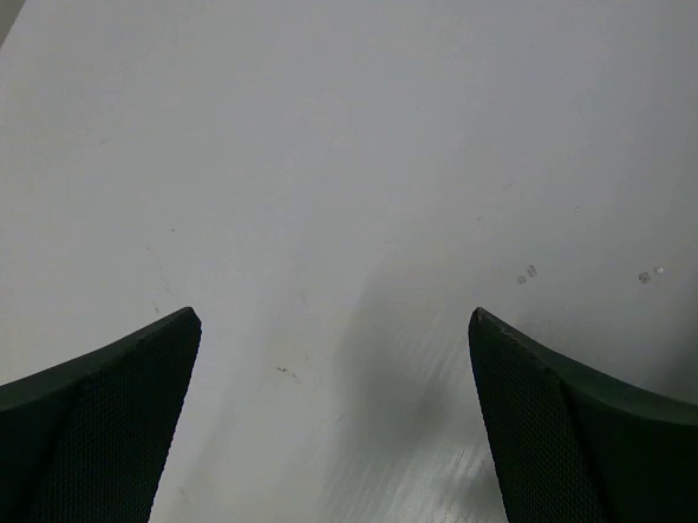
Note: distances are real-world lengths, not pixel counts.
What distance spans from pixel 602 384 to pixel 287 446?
0.501 ft

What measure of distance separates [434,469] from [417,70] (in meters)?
0.18

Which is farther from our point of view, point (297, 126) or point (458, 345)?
point (297, 126)

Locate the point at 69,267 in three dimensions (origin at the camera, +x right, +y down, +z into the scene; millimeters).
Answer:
(-192, 4, 316)

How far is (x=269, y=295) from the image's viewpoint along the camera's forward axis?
231 mm

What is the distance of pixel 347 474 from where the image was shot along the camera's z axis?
7.47 inches

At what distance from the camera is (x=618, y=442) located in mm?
65

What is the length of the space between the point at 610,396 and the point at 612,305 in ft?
0.32

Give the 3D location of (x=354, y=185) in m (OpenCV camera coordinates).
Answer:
(0.003, -0.037, 0.226)

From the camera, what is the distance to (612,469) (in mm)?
66

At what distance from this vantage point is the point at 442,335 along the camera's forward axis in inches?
7.39

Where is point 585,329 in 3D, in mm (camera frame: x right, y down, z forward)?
(85, 25, 165)

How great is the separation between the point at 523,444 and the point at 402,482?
9.3 centimetres

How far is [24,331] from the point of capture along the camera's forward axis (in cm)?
32.0

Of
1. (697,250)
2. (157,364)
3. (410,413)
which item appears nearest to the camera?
(157,364)

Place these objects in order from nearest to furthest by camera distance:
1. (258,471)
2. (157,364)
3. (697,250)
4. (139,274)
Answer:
(157,364) → (697,250) → (258,471) → (139,274)

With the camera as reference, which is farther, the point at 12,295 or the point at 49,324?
the point at 12,295

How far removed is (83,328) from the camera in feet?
0.95

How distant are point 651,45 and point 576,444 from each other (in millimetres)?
175

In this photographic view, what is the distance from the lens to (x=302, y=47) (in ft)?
0.88

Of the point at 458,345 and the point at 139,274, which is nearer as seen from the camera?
the point at 458,345

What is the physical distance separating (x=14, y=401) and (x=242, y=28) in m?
0.28

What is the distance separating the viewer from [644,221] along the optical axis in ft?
0.54
